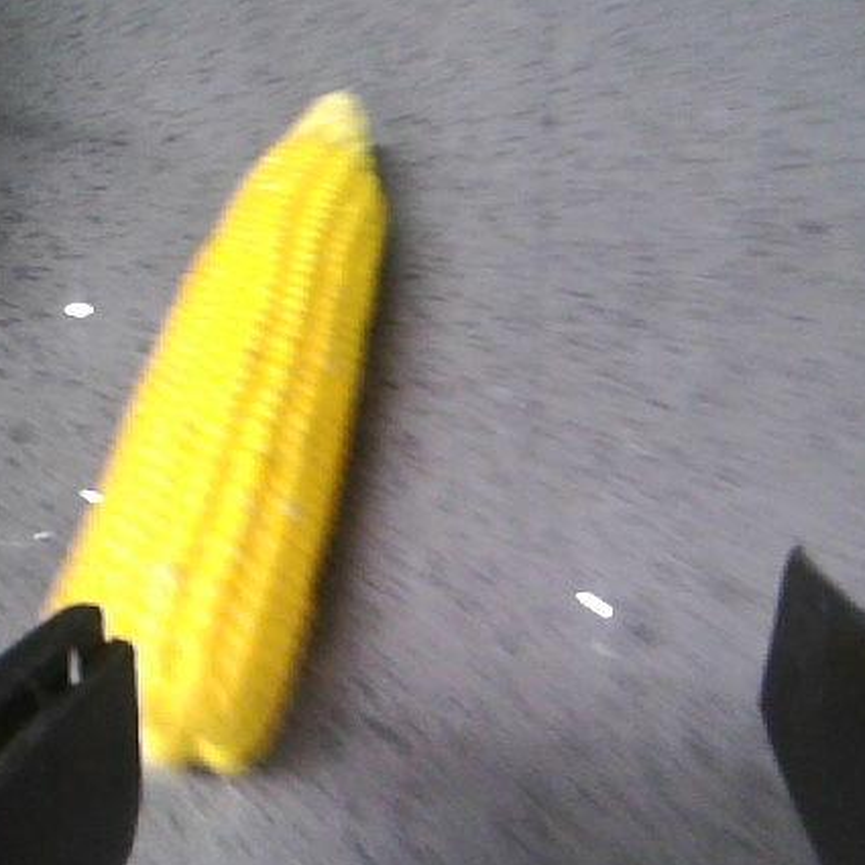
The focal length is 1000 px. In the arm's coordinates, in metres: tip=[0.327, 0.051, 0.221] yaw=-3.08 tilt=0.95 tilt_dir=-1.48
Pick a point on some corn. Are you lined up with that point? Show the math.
Corn: pixel (251, 458)
Where the gripper would land if it went straight down: (481, 846)
Gap right in the image: about -0.044 m
Gap up in the image: about 0.067 m
Image right, in the arm's axes = (cos(yaw), sin(yaw)) = (cos(-3.08), sin(-3.08)) = (-0.998, -0.062)
Image up, in the arm's axes = (-sin(yaw), cos(yaw)) = (0.062, -0.998)
Move = gap right * image right + gap up * image up = -0.044 * (-0.998, -0.062) + 0.067 * (0.062, -0.998) = (0.048, -0.064) m
Goal = tip + move = (0.327, 0.051) + (0.048, -0.064) = (0.375, -0.013) m
Distance to move = sqrt(0.048^2 + (-0.064)^2) = 0.080 m
Lined up (within 0.02 m)? 0.080 >= 0.02, so no
